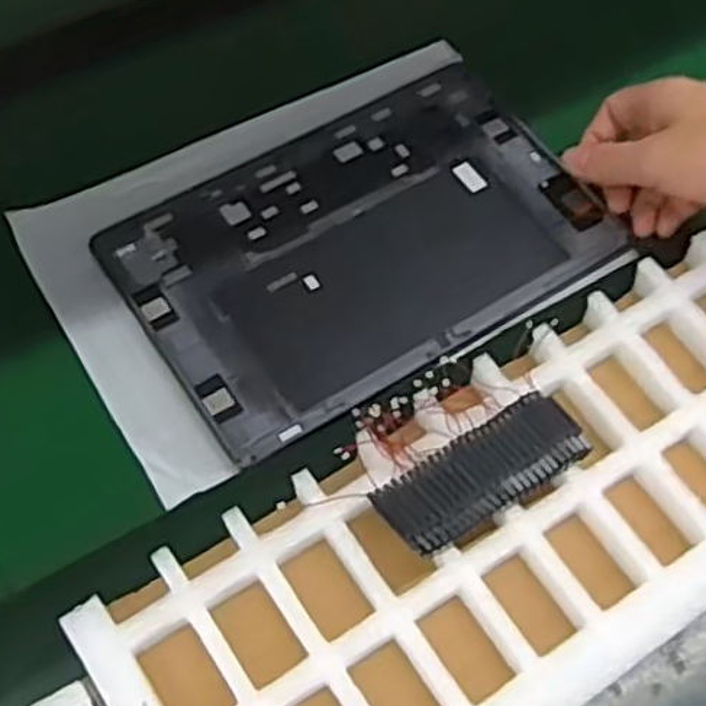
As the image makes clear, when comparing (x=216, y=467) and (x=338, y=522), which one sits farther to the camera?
(x=216, y=467)

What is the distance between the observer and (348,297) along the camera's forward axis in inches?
19.74

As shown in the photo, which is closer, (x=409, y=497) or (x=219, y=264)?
(x=409, y=497)

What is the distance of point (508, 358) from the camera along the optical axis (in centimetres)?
43.7

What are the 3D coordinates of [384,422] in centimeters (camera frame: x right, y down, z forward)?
(1.5, 3.2, 40.7)

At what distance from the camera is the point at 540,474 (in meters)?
0.392

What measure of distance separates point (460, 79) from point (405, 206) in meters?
0.100

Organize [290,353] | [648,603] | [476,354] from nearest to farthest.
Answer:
[648,603]
[476,354]
[290,353]

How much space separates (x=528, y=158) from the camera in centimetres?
54.9

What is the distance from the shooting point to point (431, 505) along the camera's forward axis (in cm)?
38.1

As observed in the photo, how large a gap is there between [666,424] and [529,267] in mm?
127

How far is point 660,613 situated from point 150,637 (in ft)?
0.708

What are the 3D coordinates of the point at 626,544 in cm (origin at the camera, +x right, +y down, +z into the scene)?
(12.2, 8.5, 39.3)

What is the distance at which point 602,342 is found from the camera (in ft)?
1.451

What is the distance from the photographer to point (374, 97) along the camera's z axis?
578 millimetres

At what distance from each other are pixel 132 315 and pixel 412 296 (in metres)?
0.149

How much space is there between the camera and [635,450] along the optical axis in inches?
16.29

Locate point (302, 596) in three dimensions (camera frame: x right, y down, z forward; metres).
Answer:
(-0.022, 0.106, 0.390)

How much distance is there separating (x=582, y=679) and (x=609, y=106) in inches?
12.25

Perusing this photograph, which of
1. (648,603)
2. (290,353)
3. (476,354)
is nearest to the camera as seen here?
(648,603)

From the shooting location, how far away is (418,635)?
0.374 m

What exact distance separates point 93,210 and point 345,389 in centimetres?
17.8
